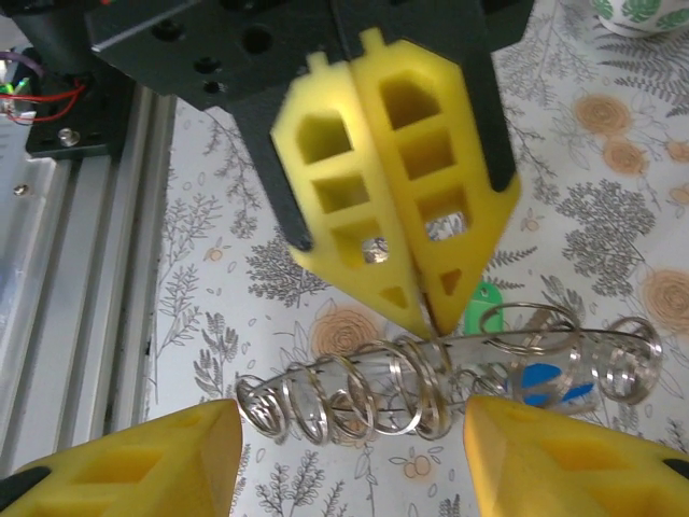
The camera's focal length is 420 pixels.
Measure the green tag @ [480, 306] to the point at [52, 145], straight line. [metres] Approximately 0.320 m
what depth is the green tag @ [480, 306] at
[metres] Approximately 0.242 m
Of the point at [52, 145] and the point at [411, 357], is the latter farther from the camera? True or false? False
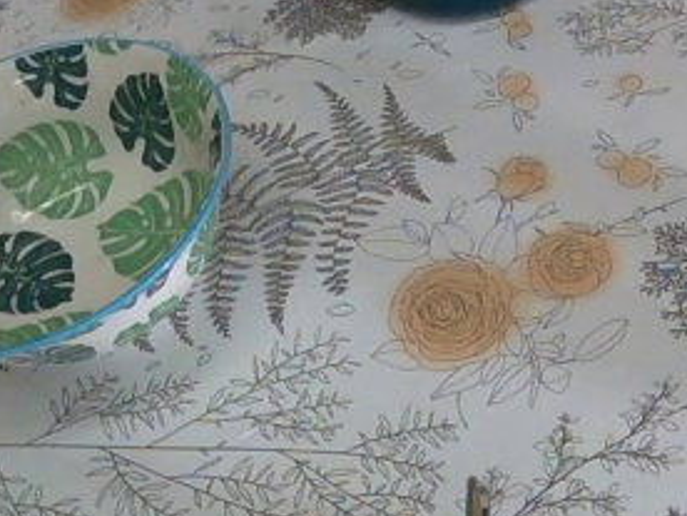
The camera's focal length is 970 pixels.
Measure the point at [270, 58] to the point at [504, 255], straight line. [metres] Approximately 0.139 m
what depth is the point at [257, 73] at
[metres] Approximately 0.393 m
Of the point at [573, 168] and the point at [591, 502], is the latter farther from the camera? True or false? False
